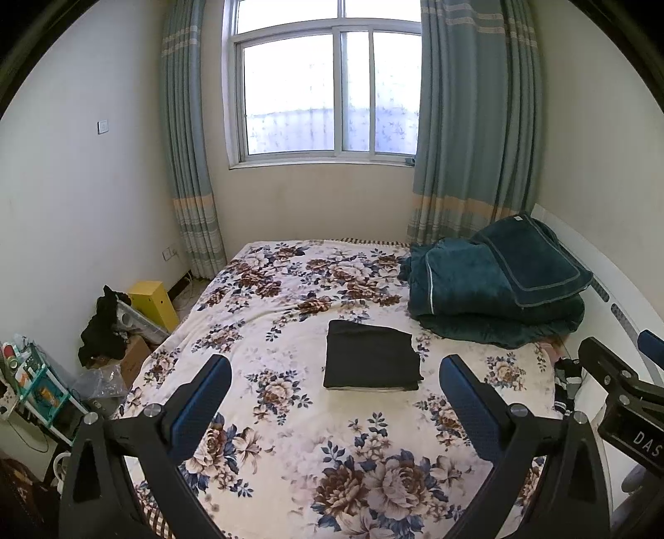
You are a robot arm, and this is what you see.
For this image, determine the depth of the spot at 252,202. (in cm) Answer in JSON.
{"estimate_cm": 178.7}
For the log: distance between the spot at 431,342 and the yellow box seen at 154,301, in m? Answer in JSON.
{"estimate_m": 1.648}
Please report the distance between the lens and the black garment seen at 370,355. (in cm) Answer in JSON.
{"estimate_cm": 81.3}
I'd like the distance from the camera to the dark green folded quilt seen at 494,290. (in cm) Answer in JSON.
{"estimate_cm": 80.2}
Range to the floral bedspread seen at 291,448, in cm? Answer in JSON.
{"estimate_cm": 59.0}
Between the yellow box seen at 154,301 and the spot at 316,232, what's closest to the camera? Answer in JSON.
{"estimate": "yellow box seen at 154,301"}
